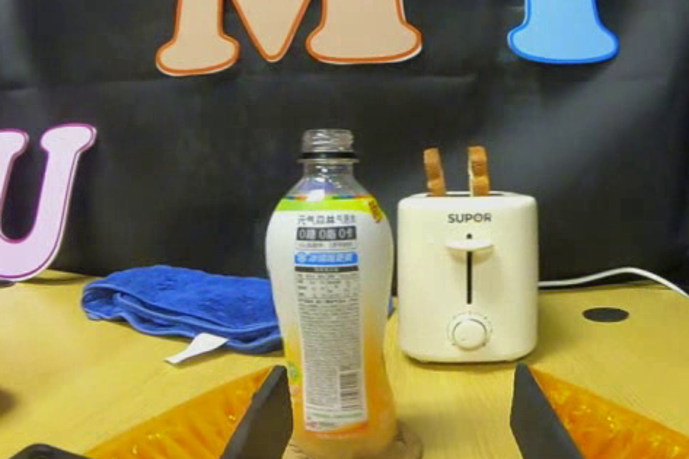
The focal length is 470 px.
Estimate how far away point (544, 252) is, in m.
0.662
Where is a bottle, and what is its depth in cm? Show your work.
Pixel: (329, 230)
Endpoints: (273, 299), (387, 297)
Size in the image = √((387 - 273)² + (299 - 297)²) = 114 px
True size ≈ 5.8 cm
Distance from the camera = focal length × true size / size in the image = 470 × 5.8 / 114 = 23.9 cm
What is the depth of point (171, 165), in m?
0.660
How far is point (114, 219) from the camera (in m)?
0.675
